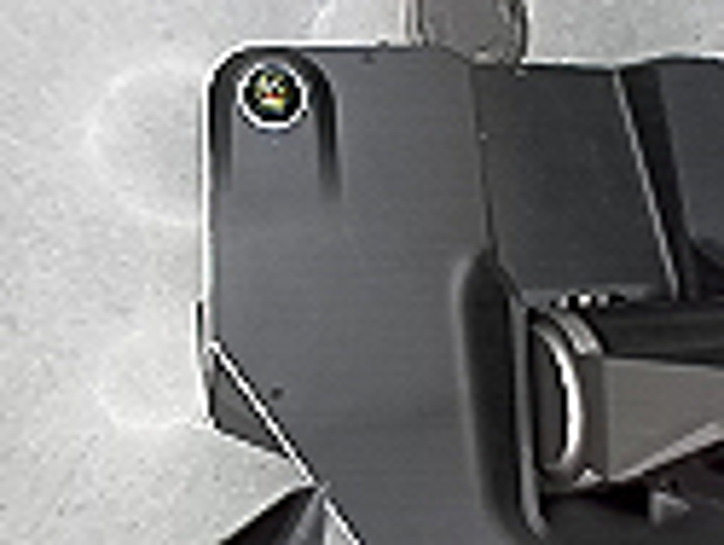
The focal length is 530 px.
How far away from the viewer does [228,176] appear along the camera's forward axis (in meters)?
0.42

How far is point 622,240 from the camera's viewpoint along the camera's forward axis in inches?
19.24

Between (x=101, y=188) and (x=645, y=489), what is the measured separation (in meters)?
0.69

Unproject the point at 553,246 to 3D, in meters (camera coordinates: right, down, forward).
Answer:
(0.179, -0.025, 0.481)

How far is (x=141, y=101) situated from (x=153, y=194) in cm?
12.5

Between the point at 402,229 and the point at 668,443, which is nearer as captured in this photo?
the point at 668,443

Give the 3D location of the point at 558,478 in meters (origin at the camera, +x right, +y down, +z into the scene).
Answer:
(0.136, 0.143, 0.355)

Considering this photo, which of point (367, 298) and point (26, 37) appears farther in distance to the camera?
point (26, 37)

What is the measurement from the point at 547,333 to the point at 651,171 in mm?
256

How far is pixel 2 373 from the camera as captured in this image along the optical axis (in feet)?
2.24

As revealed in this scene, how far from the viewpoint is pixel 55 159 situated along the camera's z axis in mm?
701

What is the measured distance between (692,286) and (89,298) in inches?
27.22

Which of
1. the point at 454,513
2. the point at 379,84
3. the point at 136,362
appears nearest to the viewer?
the point at 454,513

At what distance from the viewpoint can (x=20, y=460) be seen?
68.3 centimetres

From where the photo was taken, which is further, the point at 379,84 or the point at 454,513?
the point at 379,84

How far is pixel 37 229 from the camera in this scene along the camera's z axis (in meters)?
0.69

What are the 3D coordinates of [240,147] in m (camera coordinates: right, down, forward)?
(-0.095, -0.099, 0.423)

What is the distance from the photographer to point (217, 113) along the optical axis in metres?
0.42

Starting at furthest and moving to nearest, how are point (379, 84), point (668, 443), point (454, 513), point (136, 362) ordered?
point (136, 362)
point (379, 84)
point (454, 513)
point (668, 443)

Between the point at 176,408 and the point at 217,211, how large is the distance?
0.39 m

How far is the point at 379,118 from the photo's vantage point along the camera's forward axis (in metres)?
0.44

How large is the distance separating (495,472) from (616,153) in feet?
1.10

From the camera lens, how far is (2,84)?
2.296ft
